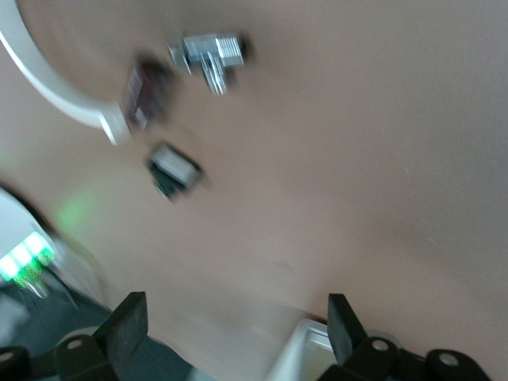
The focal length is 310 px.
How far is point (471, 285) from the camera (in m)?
0.31
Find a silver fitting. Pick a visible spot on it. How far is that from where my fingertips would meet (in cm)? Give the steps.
Where the fingertips would meet: pixel (237, 310), depth ~ 16.4 cm
Silver fitting: pixel (212, 53), depth ~ 22.8 cm
Forward = object depth - fingertip depth = 22.8 - 16.4 = 6.4 cm
Right of the fingertips ~ -2.3 cm
Down from the fingertips ~ -16.7 cm
Straight-line distance = sqrt(forward**2 + right**2 + down**2) = sqrt(6.4**2 + (-2.3)**2 + (-16.7)**2) = 18.0 cm
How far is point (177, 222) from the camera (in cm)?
40.6
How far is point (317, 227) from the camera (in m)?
0.33
